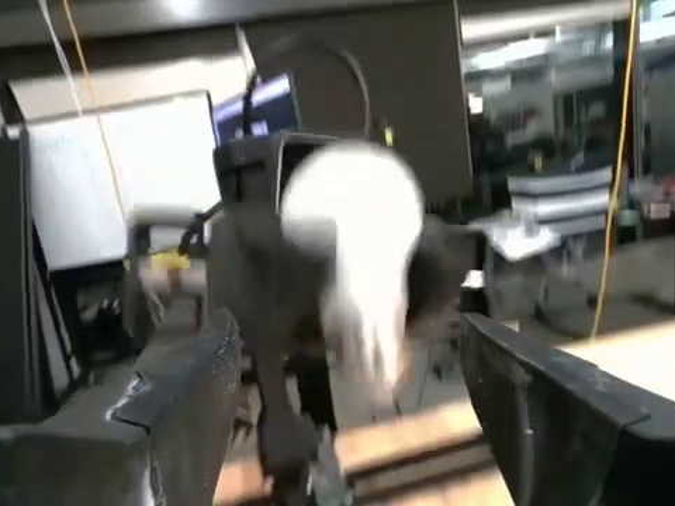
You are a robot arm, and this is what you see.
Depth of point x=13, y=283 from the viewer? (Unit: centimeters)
about 225.3 centimeters

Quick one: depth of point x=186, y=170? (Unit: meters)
about 2.718 meters

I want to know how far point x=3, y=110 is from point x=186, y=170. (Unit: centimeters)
about 127.4 centimeters

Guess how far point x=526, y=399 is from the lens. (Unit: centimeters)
about 7.9 centimeters

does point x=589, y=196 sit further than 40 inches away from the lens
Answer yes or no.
yes

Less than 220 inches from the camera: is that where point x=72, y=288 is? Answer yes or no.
yes

